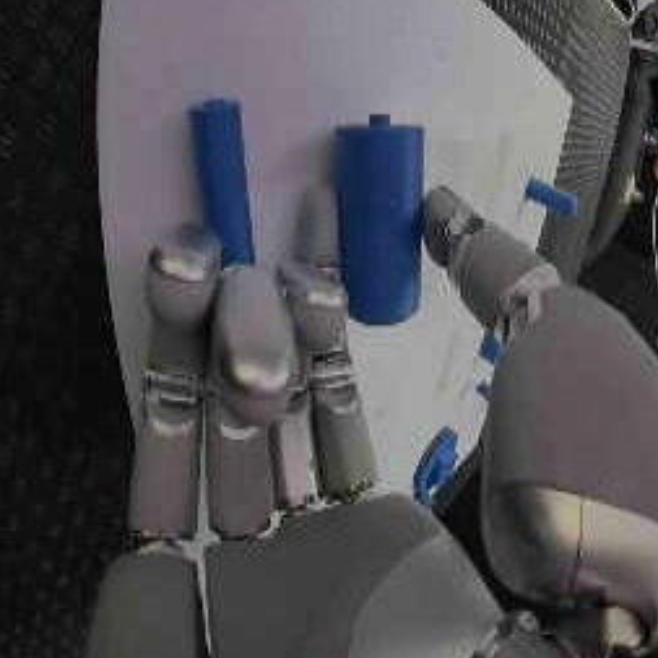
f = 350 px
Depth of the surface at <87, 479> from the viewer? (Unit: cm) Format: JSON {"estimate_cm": 11.1}
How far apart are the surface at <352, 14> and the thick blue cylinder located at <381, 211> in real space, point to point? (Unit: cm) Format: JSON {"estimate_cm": 5.9}
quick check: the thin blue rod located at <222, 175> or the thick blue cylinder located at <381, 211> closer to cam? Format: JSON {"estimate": "thin blue rod"}
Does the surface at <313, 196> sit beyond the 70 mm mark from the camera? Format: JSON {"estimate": true}
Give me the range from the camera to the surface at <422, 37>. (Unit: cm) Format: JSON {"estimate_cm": 12.5}
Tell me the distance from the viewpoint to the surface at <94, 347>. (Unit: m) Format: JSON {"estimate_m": 0.099}
